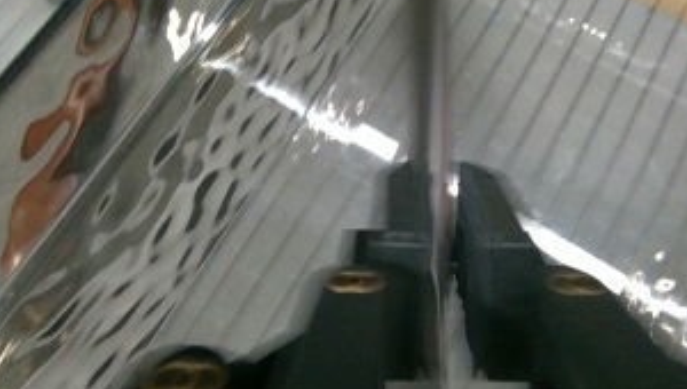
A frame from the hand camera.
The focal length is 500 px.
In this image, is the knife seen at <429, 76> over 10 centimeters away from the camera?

yes

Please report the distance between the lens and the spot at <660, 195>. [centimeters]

15.9 centimeters

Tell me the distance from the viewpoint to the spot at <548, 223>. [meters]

0.160 meters

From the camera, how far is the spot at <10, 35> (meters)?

0.190 meters

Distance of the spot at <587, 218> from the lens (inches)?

6.3 inches

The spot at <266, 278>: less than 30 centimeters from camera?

yes

